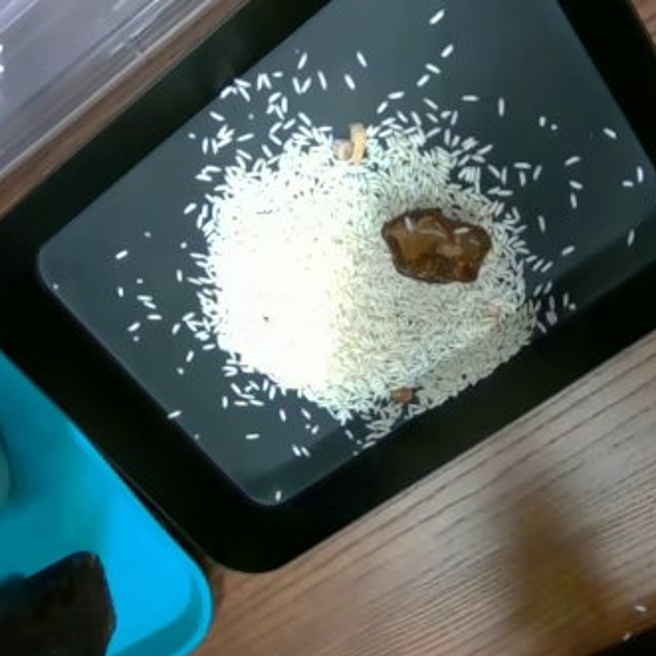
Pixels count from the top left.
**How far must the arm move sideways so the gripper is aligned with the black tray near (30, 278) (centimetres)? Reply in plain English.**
17.3 cm left.

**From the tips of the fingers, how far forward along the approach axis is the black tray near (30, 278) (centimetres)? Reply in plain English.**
Close to 20.1 cm.

